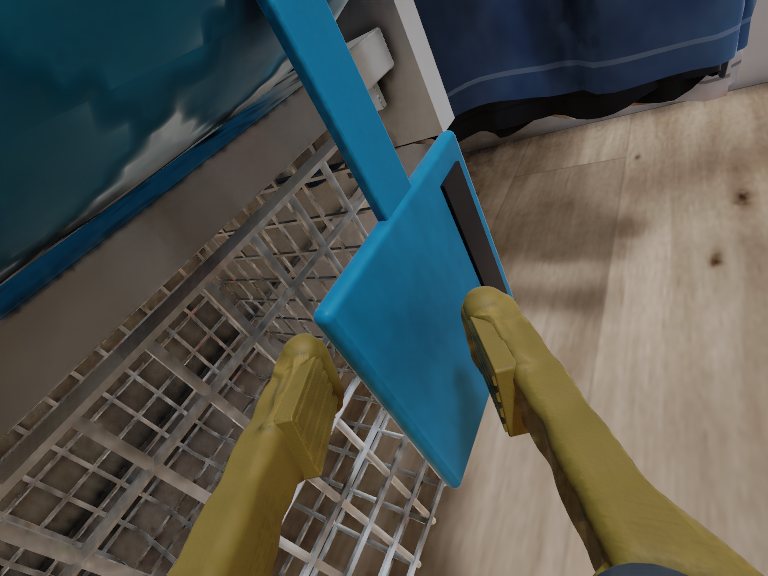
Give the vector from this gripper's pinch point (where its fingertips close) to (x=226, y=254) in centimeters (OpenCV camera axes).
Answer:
(-6.3, -3.4, 1.1)

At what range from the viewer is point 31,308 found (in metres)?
0.091

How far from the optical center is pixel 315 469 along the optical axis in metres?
0.106

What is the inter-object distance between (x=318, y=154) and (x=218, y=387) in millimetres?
111

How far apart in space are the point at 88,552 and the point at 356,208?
0.165m

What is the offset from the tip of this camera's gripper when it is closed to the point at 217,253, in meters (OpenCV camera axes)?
(-0.066, -0.034, 0.010)

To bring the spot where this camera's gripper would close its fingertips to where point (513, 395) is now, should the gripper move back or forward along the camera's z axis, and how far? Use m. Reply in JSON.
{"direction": "back", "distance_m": 0.039}

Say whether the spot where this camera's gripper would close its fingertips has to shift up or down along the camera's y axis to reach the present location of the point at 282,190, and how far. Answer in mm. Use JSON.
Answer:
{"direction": "up", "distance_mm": 63}

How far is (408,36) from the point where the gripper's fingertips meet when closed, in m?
0.157

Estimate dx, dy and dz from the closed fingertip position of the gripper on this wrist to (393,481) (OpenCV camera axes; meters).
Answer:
(0.000, 0.094, 0.099)

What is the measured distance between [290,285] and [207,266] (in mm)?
39

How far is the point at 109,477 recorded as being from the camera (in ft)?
1.242

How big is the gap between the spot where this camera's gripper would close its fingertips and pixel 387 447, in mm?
354

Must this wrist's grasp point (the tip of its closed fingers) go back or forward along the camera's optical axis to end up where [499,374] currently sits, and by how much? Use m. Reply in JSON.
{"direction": "back", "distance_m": 0.041}

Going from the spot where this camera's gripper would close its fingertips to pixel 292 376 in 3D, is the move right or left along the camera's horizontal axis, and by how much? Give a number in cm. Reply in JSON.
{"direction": "left", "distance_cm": 3.3}

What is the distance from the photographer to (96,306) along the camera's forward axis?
0.330 feet

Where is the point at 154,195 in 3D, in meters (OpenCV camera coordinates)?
(-0.069, -0.028, 0.118)

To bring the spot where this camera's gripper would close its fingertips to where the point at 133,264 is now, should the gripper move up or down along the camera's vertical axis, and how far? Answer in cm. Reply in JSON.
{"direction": "up", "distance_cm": 2.8}

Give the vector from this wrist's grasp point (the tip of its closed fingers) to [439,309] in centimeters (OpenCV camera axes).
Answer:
(1.5, -1.3, 0.9)

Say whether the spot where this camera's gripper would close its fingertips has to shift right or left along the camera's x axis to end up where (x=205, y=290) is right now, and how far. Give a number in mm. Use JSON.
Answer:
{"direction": "left", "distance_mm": 69}
